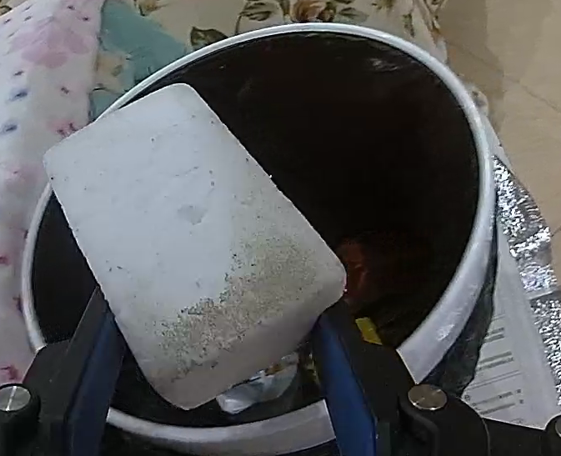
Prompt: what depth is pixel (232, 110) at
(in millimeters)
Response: 281 millimeters

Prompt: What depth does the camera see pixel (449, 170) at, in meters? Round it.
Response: 0.21 meters

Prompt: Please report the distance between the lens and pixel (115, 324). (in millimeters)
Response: 107 millimeters

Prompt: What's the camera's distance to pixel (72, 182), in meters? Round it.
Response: 0.13 meters

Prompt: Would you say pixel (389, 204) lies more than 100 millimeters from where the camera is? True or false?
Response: true

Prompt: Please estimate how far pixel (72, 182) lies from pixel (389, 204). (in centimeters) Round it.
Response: 20 centimeters

